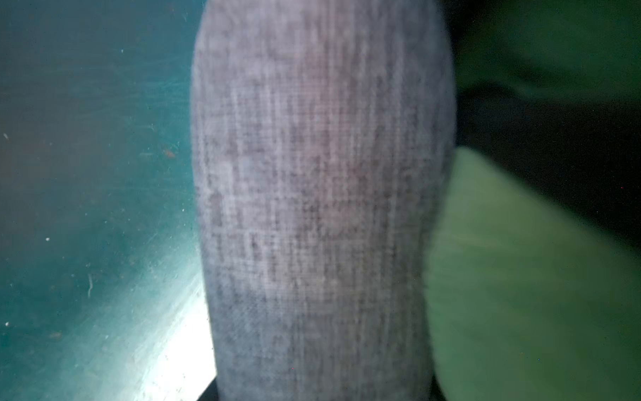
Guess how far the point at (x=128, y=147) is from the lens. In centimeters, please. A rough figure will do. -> around 19 cm
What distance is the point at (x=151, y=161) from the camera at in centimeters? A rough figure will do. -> around 20 cm
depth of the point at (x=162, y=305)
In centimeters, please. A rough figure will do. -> around 19 cm
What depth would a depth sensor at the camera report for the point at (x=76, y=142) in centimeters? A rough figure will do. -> around 17 cm
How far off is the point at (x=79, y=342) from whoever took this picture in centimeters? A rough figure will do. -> around 15 cm
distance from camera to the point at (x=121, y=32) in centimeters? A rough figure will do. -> around 20 cm
